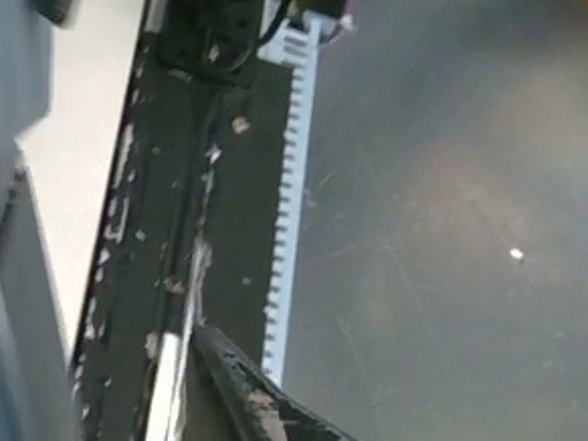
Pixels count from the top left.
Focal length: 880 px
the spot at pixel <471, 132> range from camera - 70 cm.
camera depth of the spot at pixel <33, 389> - 10 cm.
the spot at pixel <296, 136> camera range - 63 cm.
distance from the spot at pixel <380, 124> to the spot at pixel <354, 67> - 5 cm.
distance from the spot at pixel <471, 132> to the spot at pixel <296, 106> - 15 cm.
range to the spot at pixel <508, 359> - 64 cm.
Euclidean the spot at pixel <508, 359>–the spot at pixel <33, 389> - 57 cm.
